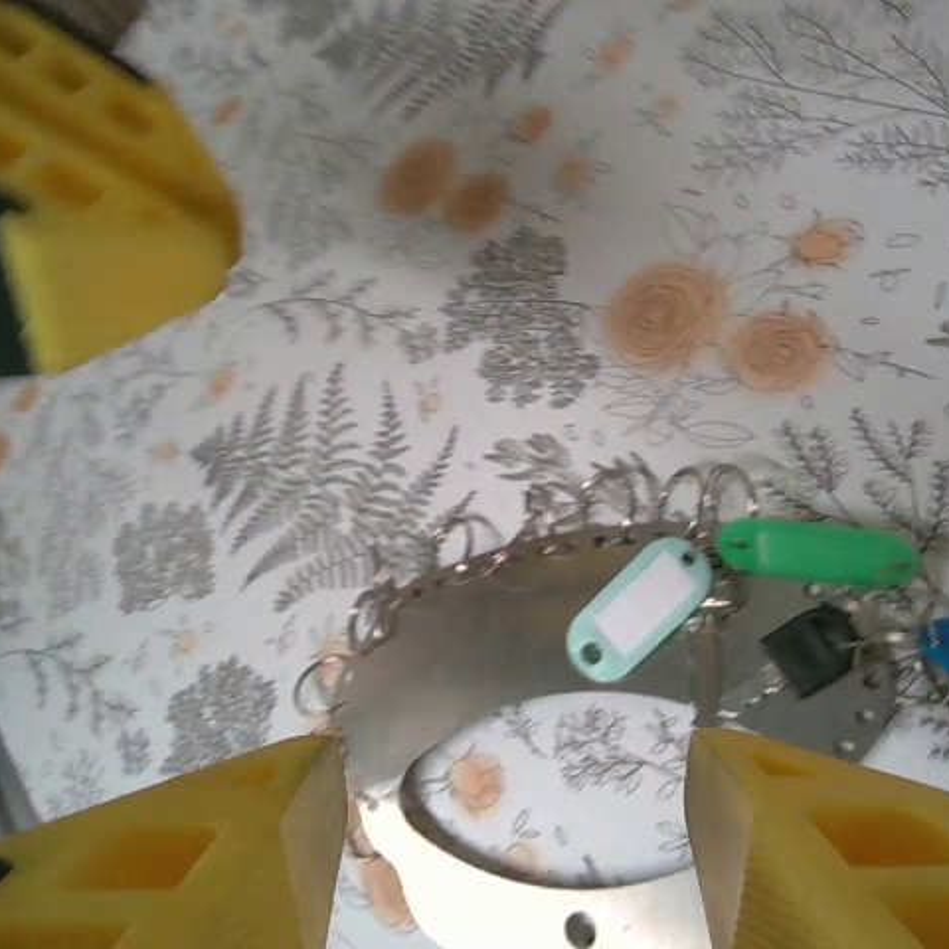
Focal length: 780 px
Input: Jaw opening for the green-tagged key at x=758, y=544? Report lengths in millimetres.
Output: 14 mm.
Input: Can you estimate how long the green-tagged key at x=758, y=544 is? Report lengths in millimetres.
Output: 50 mm.
